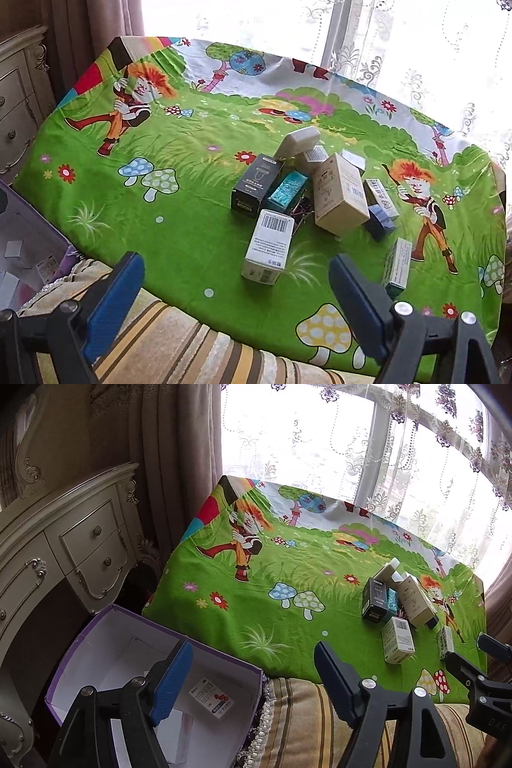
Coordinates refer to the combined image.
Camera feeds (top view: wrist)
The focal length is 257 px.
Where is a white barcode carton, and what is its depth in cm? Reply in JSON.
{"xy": [269, 247], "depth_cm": 25.4}
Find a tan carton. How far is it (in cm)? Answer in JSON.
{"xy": [342, 194], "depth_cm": 27.8}
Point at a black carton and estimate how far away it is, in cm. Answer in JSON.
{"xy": [257, 186], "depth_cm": 31.5}
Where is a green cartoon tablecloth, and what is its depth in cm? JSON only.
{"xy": [192, 174], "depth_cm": 37.1}
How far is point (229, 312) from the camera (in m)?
0.240
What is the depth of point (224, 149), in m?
0.424
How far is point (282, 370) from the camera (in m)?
0.167
